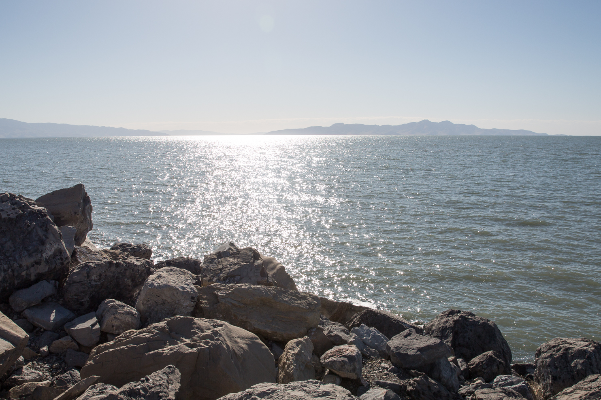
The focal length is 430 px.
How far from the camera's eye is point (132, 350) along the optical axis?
467cm

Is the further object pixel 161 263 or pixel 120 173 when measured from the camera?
pixel 120 173

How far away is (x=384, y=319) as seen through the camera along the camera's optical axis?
26.1ft

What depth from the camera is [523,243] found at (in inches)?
652

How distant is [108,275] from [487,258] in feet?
41.1

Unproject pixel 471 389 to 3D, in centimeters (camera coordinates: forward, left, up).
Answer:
(562, -228, -254)

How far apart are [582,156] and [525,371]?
2880 inches

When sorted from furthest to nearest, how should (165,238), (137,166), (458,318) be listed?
(137,166) > (165,238) > (458,318)

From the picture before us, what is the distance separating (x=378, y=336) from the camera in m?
6.70

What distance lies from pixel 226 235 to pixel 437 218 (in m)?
10.5

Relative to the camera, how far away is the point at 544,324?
10.1 m

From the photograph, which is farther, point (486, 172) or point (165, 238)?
point (486, 172)

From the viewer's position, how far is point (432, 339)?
607 centimetres

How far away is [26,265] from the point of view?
612 cm

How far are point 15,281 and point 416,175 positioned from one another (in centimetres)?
3998

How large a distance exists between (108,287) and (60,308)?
729 millimetres

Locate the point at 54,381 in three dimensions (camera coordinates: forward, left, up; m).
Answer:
(4.61, 2.70, -1.99)

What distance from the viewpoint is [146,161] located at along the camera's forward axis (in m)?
67.2

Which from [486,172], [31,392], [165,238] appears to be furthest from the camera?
[486,172]

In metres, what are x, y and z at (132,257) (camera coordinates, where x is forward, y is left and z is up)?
(7.94, 3.14, -1.08)

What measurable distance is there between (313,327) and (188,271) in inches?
88.9

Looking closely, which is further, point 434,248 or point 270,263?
point 434,248

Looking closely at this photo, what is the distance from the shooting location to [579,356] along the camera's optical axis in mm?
6191
